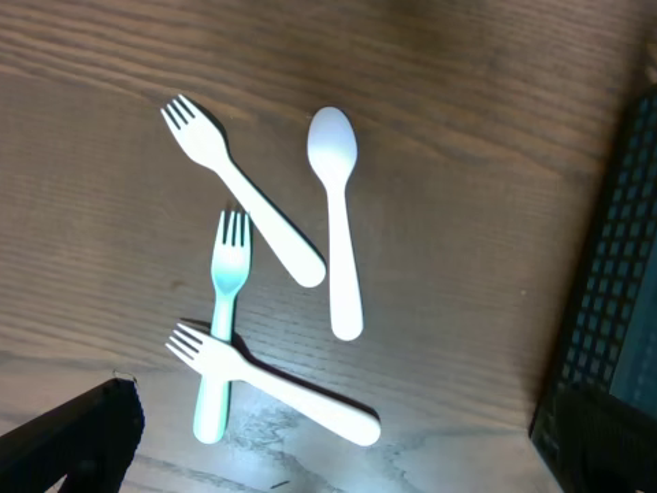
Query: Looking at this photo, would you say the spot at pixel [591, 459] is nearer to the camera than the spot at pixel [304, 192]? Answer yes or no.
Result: yes
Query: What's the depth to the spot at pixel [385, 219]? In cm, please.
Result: 31.2 centimetres
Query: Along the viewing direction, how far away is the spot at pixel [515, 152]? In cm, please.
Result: 31.0 centimetres
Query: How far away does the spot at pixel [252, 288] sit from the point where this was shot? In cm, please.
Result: 31.3 centimetres
